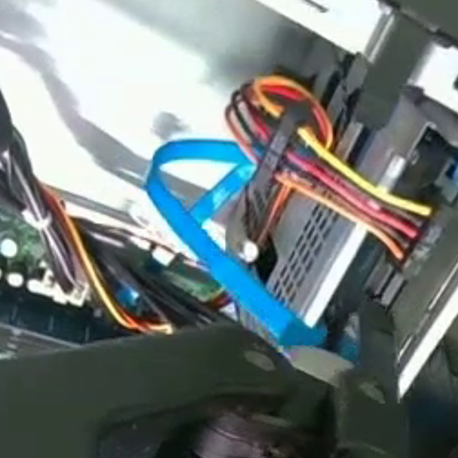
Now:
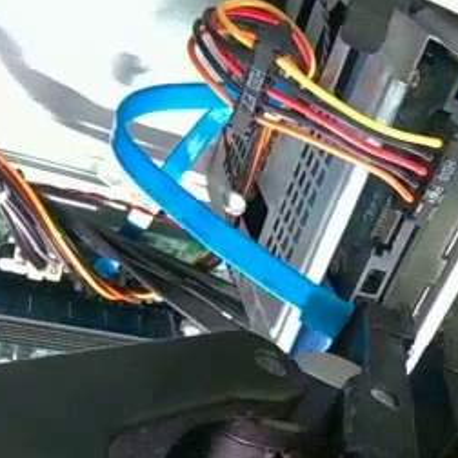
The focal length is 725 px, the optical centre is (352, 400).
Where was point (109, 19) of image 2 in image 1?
[157, 82]
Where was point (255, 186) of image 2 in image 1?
[268, 237]
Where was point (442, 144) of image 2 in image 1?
[430, 212]
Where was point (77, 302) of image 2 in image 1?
[95, 327]
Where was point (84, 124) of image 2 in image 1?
[122, 170]
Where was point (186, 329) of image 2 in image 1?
hidden
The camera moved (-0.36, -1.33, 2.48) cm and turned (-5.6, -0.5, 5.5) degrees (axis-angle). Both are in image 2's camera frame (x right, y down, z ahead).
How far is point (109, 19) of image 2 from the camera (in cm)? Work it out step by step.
Same point in image 1: (157, 82)
Lens distortion: too large to triangulate
Estimated depth: about 27.6 cm
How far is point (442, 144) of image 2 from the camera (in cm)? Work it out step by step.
Same point in image 1: (430, 212)
Lens distortion: small
Corrected for the turn = (430, 212) rotated by (5.6, 0.5, -5.5) degrees = (417, 127)
Parallax in x = 417 - 442 = -25 px
Pixels from centre = 417 - 352 = 65 px
Depth = (focal length * move right - pixels from centre * move ahead) / parallax = (725 * (-0.36) - 65 * 2.48) / (-25) = (-261 - 161.2) / (-25) = -422.2 / (-25) = 16.9 cm
